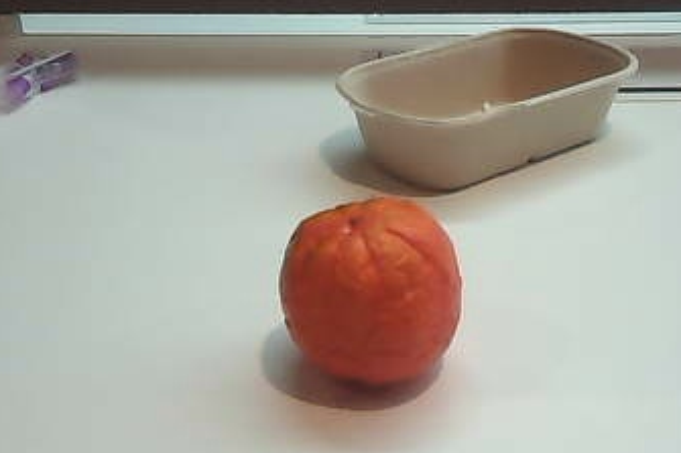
Q: Can the hand, opened 10 centimeters, get around the orange?
A: Yes
Q: The beige paper lunchbox is how far from the camera (cm)? Number only.
A: 52.2
